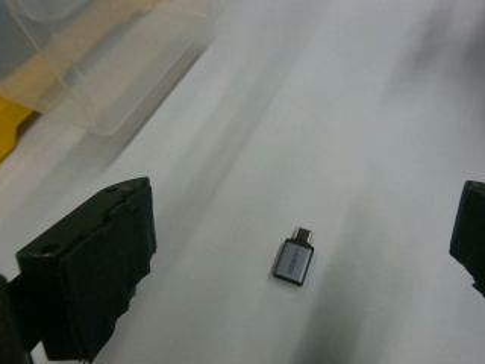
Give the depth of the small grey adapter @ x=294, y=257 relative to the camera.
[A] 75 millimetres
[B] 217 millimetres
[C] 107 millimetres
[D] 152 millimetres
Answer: D
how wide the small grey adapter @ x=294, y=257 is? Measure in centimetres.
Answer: 1.4 centimetres
